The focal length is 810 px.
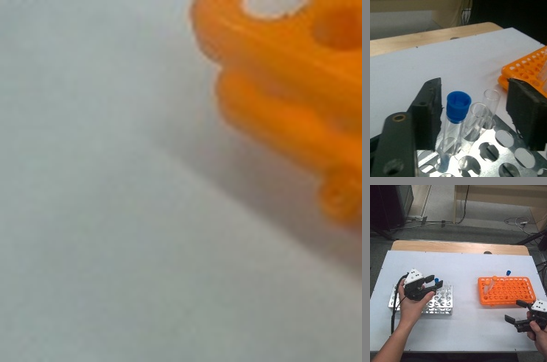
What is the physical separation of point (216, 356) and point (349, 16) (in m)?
0.088

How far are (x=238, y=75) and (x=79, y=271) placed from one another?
6.8cm

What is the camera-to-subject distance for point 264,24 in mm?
194

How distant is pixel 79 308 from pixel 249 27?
0.084 meters

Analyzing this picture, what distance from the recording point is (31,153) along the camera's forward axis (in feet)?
0.825

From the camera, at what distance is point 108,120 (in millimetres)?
255

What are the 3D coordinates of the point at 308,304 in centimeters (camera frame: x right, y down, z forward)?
(3.1, 3.0, 19.8)

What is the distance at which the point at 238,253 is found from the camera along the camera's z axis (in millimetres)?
212

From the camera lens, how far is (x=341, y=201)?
0.196m

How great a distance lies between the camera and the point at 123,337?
0.203 metres

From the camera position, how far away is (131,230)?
0.224 meters

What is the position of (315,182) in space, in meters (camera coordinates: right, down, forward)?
(0.037, 0.000, 0.222)

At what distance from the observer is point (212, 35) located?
0.200 m

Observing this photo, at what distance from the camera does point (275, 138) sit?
0.686ft

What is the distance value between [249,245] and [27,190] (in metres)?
0.071

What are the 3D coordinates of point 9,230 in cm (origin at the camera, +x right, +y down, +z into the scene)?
(-4.9, 1.4, 23.3)
